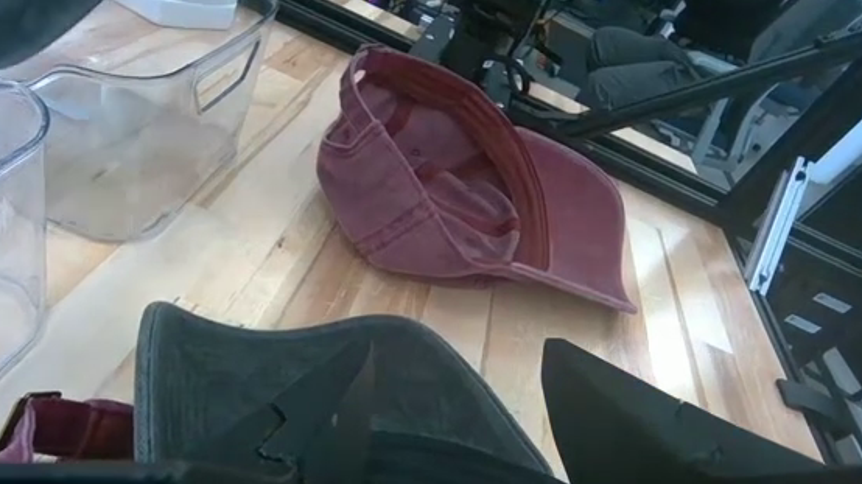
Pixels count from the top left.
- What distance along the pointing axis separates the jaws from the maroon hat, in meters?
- 0.33 m.
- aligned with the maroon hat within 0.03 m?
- No.
